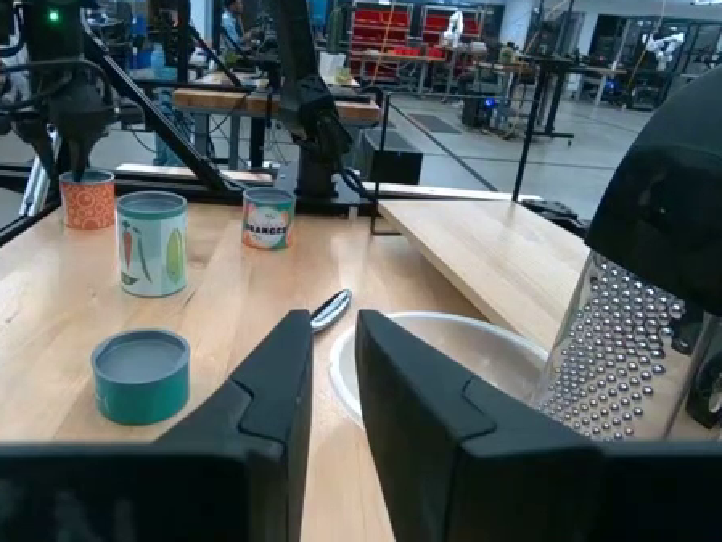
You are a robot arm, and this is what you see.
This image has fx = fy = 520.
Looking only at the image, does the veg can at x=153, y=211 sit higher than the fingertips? Yes.
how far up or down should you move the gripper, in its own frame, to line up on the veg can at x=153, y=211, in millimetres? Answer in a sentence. For the arm to point straight at the veg can at x=153, y=211, its up/down shift in the gripper's own frame is 75 mm down.
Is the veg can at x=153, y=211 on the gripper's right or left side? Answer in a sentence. Compared with the jaws, the veg can at x=153, y=211 is off to the left.
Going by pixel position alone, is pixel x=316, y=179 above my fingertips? Yes.
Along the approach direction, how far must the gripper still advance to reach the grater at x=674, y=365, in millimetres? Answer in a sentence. The gripper's remaining advance to be level with the grater at x=674, y=365 is 50 mm.
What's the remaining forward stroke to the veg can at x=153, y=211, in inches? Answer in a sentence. Depth-wise, along the approach, the veg can at x=153, y=211 lies in front of the fingers by 13.9 in.
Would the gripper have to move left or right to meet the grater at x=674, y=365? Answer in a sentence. The side of the gripper that the grater at x=674, y=365 is on is the right.
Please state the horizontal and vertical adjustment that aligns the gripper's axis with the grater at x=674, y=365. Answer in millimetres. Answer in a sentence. In the gripper's frame, pointing the fingers straight at the grater at x=674, y=365 calls for a shift of 117 mm right and 39 mm down.
